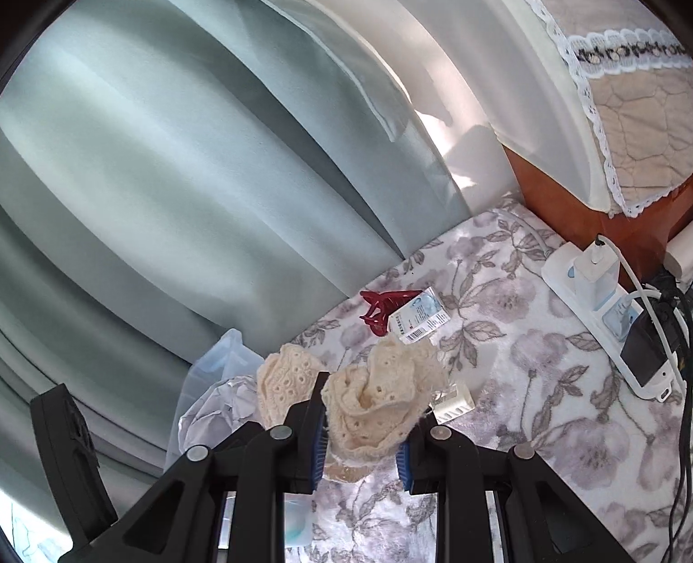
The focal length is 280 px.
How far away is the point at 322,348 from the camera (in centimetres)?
48.7

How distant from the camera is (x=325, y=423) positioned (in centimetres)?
8.9

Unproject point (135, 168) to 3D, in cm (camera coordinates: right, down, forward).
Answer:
(-28.8, -16.2, 27.7)

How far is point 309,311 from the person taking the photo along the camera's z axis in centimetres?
49.4

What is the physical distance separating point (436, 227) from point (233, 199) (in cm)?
30.5

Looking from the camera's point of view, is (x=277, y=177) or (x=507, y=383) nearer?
(x=507, y=383)

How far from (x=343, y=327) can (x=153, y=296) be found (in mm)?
366

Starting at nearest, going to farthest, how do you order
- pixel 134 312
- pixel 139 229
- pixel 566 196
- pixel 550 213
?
pixel 566 196
pixel 550 213
pixel 139 229
pixel 134 312

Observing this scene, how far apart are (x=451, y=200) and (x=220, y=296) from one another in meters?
0.398

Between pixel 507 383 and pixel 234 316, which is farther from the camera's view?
pixel 234 316

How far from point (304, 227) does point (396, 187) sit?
136 millimetres

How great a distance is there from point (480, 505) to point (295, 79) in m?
0.344

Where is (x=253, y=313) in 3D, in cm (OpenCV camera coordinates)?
(-16.1, 5.2, 45.8)

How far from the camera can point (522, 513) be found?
3.8 cm

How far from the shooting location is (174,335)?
0.473 metres

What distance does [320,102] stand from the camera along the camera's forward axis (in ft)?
0.868

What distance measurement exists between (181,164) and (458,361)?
16.65 inches

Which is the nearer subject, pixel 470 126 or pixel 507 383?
pixel 507 383

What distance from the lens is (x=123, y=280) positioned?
0.388 meters

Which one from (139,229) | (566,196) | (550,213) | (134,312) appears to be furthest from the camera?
(134,312)

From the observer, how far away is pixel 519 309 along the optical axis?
0.274 m

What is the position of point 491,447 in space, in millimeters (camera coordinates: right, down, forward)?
(140, 157, 206)

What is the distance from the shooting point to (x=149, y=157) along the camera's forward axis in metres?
0.275
